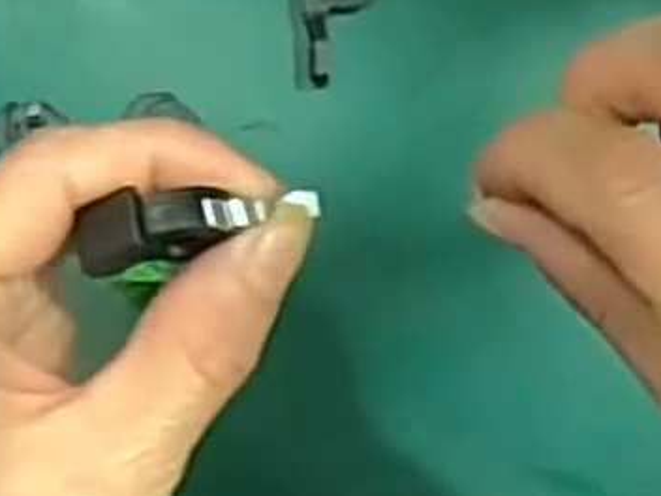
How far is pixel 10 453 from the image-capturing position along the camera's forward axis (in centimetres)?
21.9

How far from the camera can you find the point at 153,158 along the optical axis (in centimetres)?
22.6

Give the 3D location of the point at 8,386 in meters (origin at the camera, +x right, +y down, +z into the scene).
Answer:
(-0.050, 0.022, 0.221)

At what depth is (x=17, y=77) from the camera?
0.491 metres

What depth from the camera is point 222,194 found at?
231mm

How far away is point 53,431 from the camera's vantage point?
0.223 m

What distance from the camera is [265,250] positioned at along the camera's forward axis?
0.234 meters

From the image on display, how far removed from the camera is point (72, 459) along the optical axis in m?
0.222

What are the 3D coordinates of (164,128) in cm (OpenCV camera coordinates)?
(-2.7, -1.9, 22.9)

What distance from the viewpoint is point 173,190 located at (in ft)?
0.747

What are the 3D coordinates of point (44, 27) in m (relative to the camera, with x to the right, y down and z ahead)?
(-0.100, -0.077, 0.492)

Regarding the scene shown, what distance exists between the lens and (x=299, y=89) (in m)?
0.484
